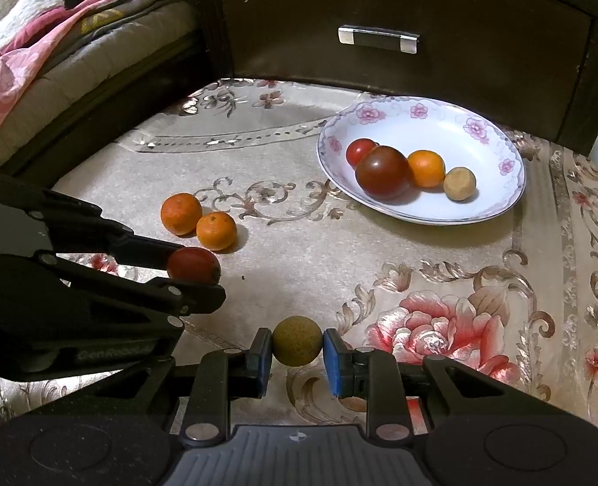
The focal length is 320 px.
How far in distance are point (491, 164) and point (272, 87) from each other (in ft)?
0.95

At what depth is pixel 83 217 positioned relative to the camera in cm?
14.3

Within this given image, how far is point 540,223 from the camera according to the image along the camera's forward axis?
0.726 feet

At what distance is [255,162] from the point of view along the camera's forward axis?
311 millimetres

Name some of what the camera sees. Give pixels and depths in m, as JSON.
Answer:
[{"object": "small brown-green round fruit", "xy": [297, 339], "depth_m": 0.132}]

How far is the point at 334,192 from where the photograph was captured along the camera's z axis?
27.4 centimetres

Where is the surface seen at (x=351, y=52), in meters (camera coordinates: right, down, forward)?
(0.062, -0.229, 0.337)

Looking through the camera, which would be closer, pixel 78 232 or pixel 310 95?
pixel 78 232

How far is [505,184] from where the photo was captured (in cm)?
22.5

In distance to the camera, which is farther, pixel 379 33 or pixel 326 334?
pixel 379 33

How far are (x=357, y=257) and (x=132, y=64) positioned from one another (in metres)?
0.39

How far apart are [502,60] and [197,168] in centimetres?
34.3

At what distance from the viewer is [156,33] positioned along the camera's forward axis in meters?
0.36

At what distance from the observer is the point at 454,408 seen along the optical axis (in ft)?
0.19

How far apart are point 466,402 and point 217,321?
175mm

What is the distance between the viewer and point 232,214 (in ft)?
0.88

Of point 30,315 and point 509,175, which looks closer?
point 30,315

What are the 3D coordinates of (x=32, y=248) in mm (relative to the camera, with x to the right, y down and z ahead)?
(-105, 1, 96)
